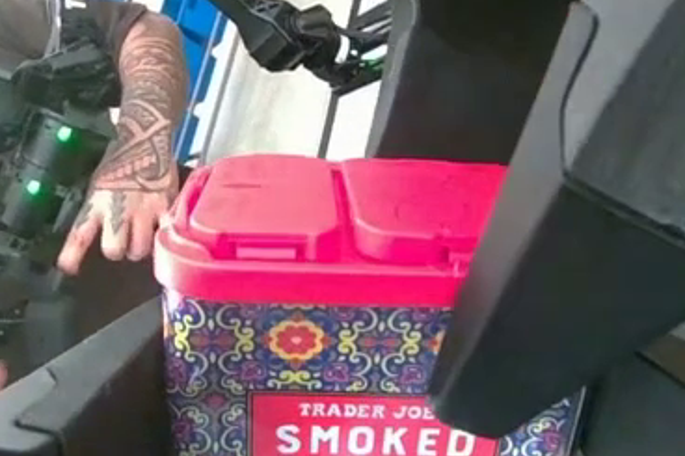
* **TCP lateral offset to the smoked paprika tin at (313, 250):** 0.012 m to the left
